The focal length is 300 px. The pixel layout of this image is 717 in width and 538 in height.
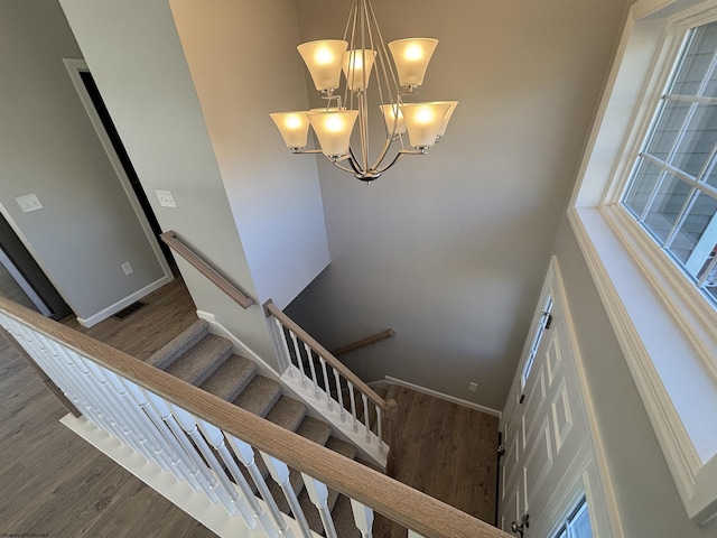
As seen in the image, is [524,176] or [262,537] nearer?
[262,537]

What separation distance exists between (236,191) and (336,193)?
1.02 meters

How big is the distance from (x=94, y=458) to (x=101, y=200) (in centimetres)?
226

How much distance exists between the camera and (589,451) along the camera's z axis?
999 mm

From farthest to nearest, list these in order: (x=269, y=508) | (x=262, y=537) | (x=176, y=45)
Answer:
(x=176, y=45), (x=262, y=537), (x=269, y=508)

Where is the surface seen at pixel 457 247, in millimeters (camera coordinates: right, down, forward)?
(838, -185, 2496)

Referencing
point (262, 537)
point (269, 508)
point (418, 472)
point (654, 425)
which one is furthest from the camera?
point (418, 472)

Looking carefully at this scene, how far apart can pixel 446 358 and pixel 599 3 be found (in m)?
2.84

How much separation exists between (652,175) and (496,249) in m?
1.05

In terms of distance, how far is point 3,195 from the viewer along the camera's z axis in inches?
87.3

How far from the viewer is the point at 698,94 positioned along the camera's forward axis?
113cm

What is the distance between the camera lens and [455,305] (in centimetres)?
278

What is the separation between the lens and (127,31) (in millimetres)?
1521

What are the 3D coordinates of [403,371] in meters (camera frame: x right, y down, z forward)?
(0.54, 1.23, 3.54)

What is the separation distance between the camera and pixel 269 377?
2605mm

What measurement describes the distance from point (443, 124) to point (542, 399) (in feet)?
5.10

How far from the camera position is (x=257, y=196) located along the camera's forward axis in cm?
205

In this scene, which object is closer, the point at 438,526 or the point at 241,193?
the point at 438,526

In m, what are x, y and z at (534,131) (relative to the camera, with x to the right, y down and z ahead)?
(1.14, -0.89, 1.91)

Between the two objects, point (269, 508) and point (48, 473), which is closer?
point (269, 508)

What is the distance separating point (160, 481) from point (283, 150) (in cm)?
209

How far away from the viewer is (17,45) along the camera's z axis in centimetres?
212

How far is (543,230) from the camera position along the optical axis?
2.17 metres
